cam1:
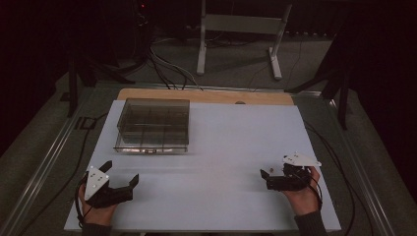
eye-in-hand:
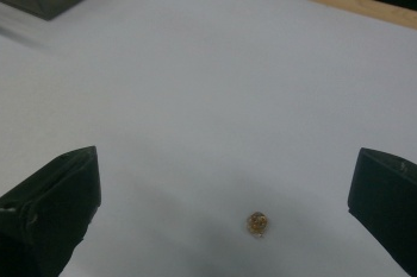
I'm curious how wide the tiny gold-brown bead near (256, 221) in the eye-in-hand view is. 1.3 centimeters
